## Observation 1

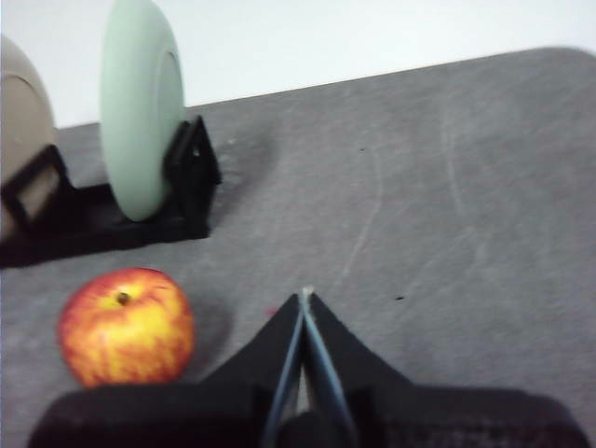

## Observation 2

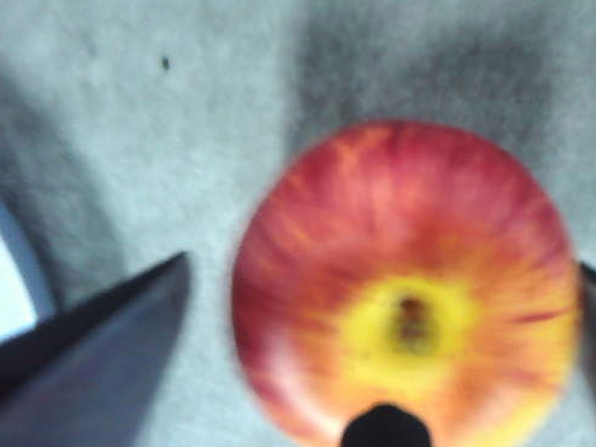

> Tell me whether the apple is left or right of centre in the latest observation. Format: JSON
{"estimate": "right"}
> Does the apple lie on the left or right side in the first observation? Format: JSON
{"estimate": "left"}
